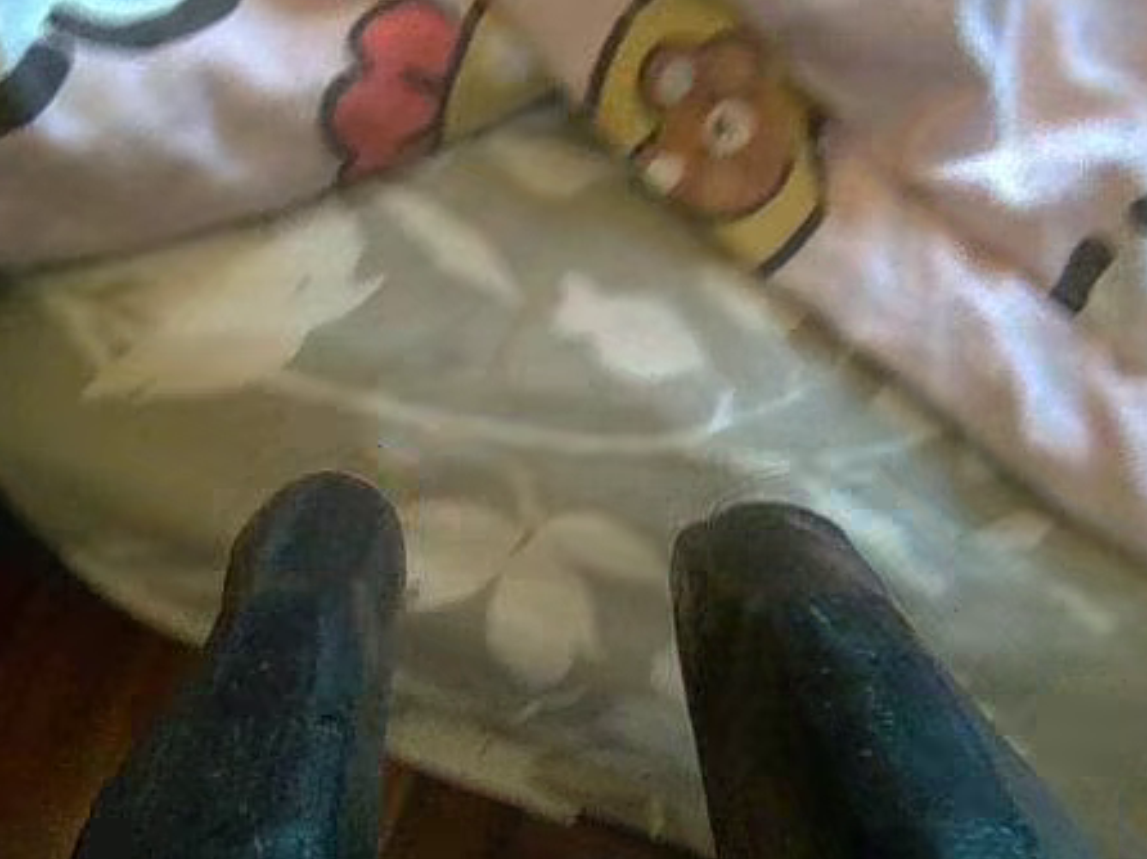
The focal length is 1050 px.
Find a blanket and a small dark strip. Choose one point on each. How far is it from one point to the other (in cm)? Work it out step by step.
Blanket: at (970, 104), depth ~ 26.4 cm
Small dark strip: at (1091, 258), depth ~ 27.3 cm
Offset in the image plane ~ 5.2 cm
Depth offset = 27.3 - 26.4 = 0.9 cm
Total distance = sqrt(offset in the image plane**2 + depth offset**2) = sqrt(5.2**2 + 0.9**2) = 5.3 cm
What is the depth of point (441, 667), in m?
0.32
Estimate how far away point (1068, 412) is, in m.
0.27
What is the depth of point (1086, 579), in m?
0.27
